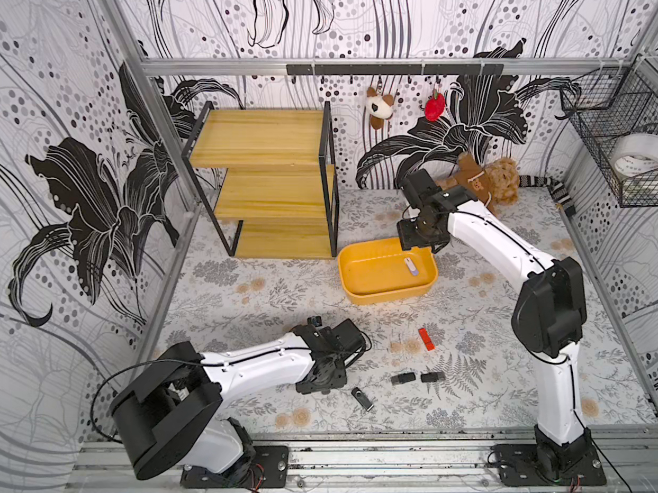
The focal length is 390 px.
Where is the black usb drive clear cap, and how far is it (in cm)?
(395, 380), 86.1 cm
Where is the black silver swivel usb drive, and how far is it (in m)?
(365, 402), 0.828 m
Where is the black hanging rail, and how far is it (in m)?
(486, 70), 0.928 m
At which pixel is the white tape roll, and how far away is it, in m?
(634, 152), 0.753 m
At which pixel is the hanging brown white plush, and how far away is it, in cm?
(379, 108), 96.3 cm
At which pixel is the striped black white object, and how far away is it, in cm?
(558, 190), 123.1 cm
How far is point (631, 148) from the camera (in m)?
0.75
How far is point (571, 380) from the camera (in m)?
0.61
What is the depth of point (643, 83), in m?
0.87
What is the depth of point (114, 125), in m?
0.86
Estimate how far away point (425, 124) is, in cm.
109.2
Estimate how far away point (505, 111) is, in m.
1.08
